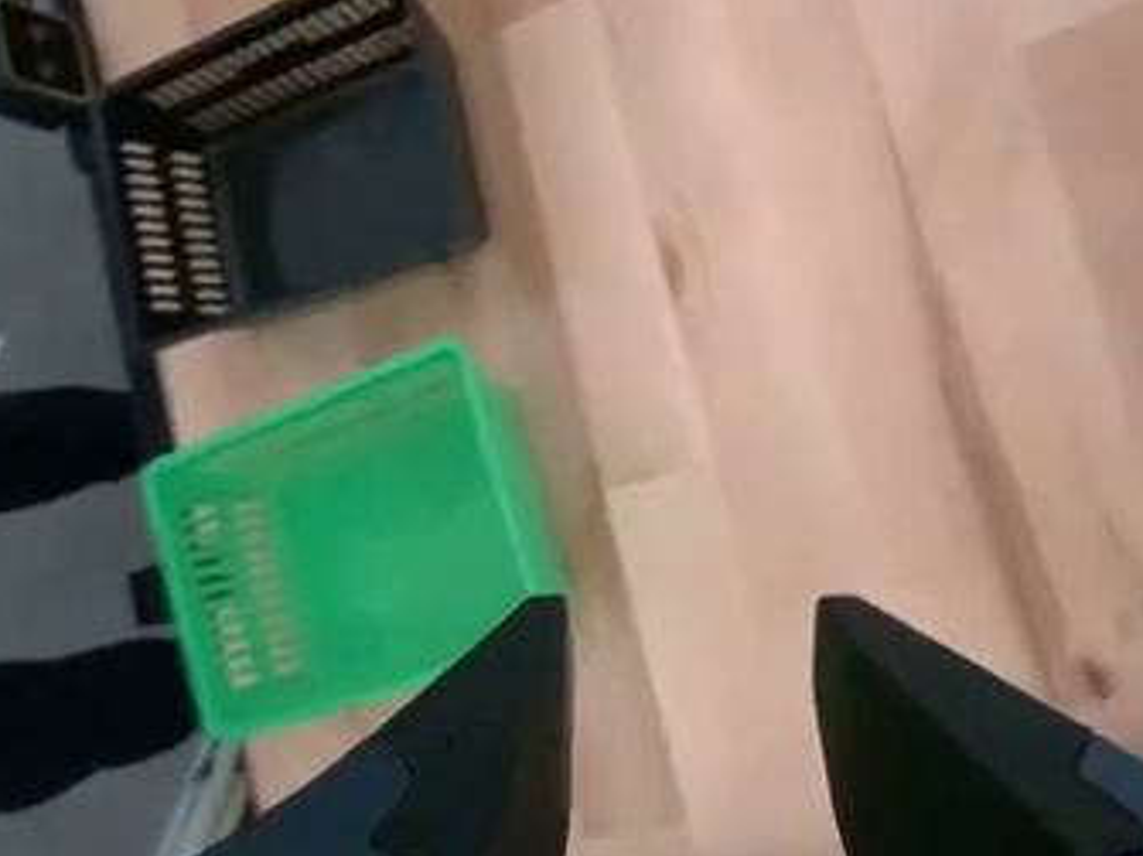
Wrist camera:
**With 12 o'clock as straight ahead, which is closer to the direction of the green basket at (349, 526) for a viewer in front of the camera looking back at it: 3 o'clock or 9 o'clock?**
3 o'clock

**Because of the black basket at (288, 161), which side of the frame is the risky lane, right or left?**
left

